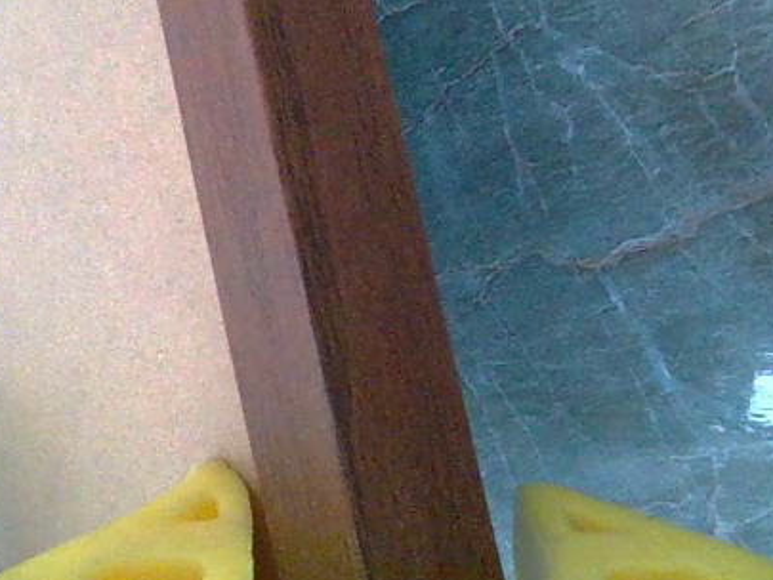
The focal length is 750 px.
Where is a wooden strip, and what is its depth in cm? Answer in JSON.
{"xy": [376, 519], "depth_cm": 7.1}
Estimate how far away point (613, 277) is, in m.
0.128
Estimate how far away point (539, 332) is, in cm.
14.3
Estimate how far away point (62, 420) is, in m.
0.146
